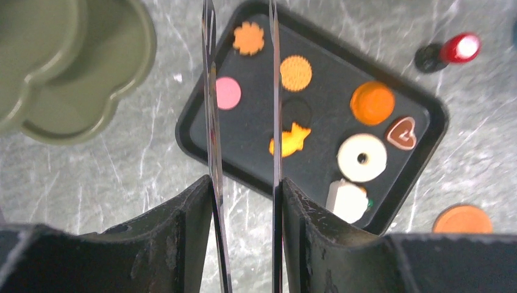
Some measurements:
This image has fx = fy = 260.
Suppose the arm on whichever side of the frame is closer handles the dark disc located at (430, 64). Is that the right-side arm?
Yes
Drag the dark disc horizontally toward the nearest side edge of the frame. Which of its sides is at the front, right or left?
Right
